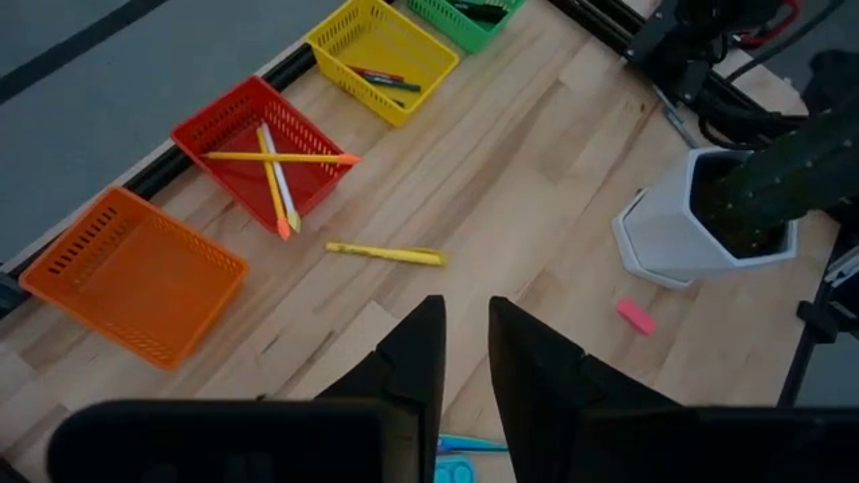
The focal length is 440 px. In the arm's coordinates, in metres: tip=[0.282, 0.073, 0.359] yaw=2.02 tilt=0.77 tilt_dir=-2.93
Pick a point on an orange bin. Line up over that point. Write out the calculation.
Orange bin: pixel (141, 279)
Going straight down, the gripper lands at: (366, 401)
Offset right in the picture ≈ -0.231 m
Offset up in the picture ≈ 0.111 m
Picture right, in the arm's axes = (cos(yaw), sin(yaw)) = (cos(2.02), sin(2.02)) = (-0.434, 0.901)
Picture up, in the arm's axes = (-sin(yaw), cos(yaw)) = (-0.901, -0.434)
Move = offset right × picture right + offset up × picture up = -0.231 × (-0.434, 0.901) + 0.111 × (-0.901, -0.434) = (0.000, -0.256) m
Target = tip + move = (0.282, 0.073) + (0.000, -0.256) = (0.282, -0.183) m
Distance to move = √(0.000² + (-0.256)²) = 0.256 m
Lined up before the move (within 0.02 m)? 0.256 ≥ 0.02, so no
